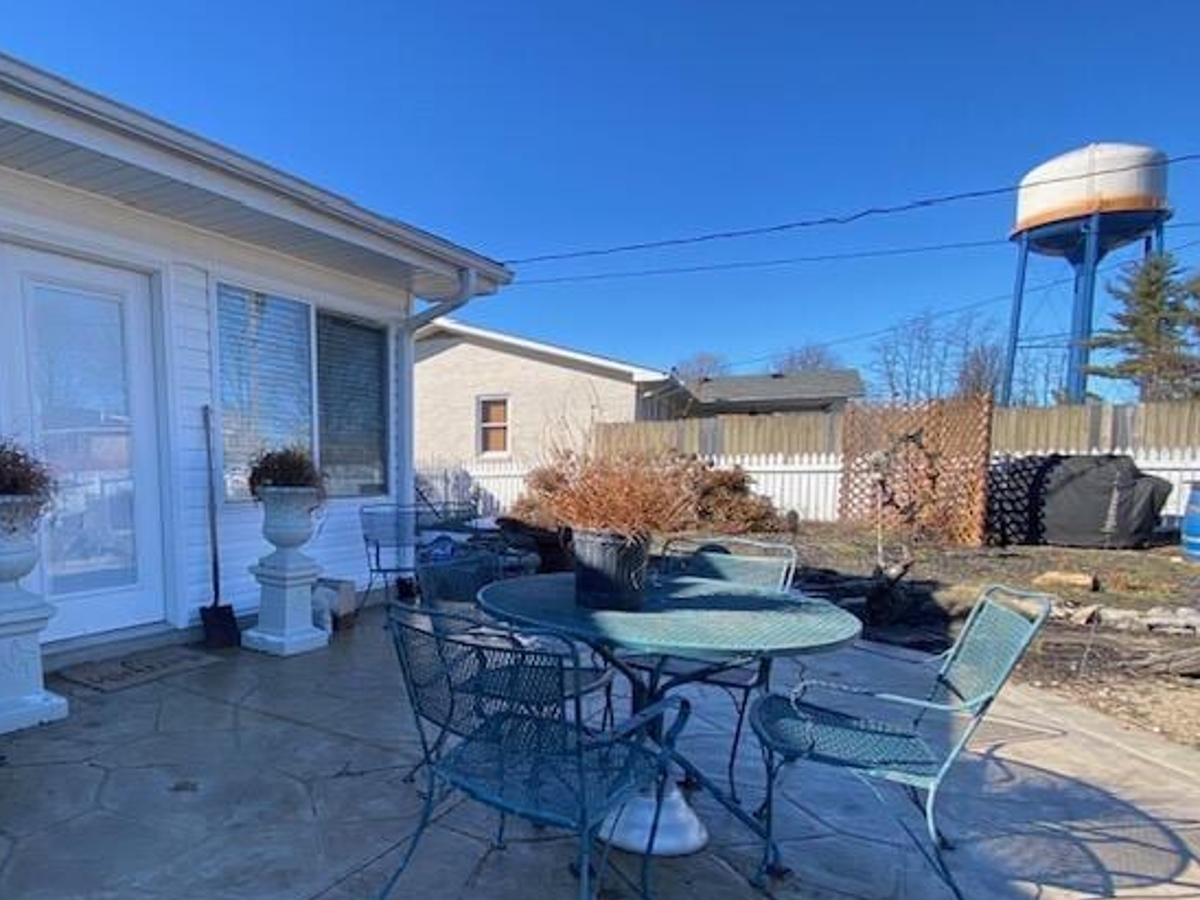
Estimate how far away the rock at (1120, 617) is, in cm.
557.4
